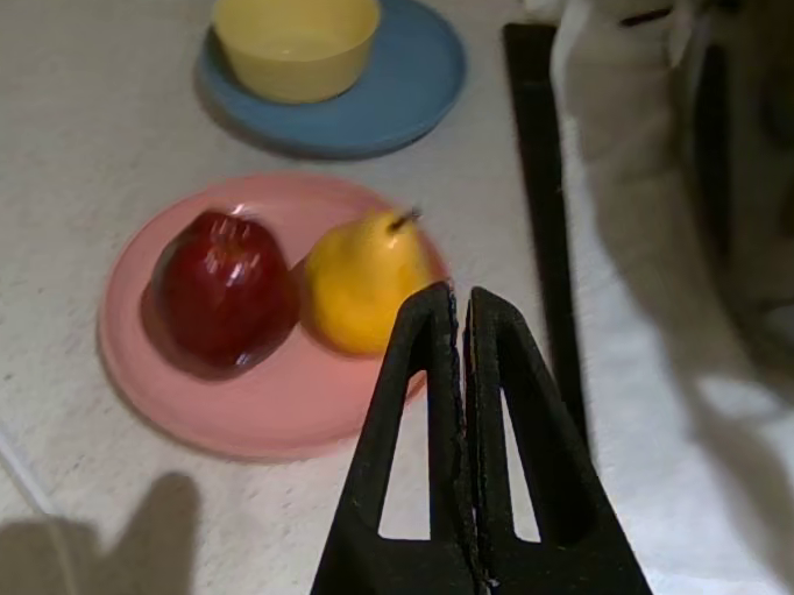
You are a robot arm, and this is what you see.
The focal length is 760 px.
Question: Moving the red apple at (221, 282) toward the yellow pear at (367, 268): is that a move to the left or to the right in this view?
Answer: Right

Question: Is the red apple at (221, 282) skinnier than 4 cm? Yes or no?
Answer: No

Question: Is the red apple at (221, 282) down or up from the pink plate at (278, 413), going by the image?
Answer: Up

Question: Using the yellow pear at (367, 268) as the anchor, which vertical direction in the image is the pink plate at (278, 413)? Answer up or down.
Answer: Down

